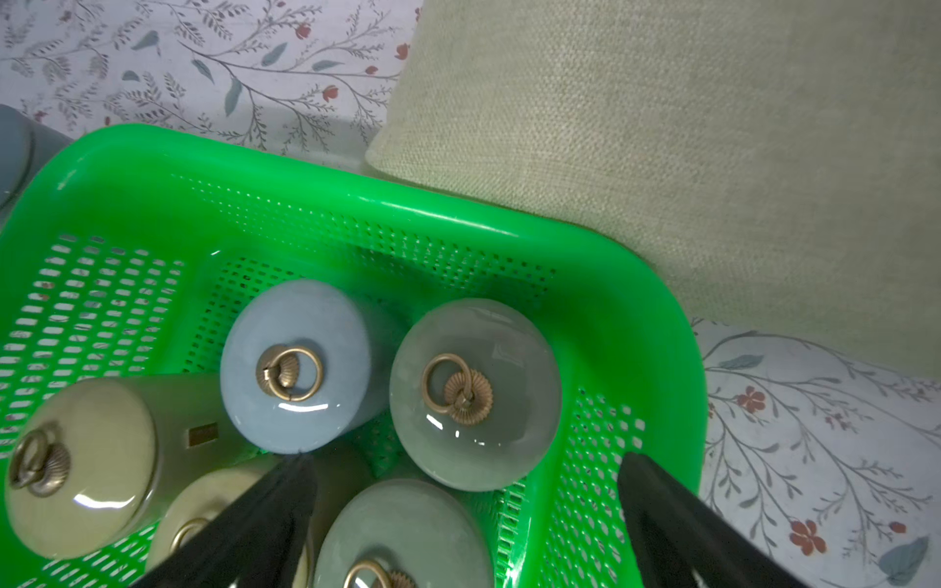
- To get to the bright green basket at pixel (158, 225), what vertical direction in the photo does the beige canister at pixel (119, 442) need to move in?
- up
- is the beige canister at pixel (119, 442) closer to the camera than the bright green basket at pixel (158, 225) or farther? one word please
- closer
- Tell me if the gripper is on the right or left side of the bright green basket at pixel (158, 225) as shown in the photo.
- right
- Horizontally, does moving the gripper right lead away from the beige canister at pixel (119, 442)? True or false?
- true
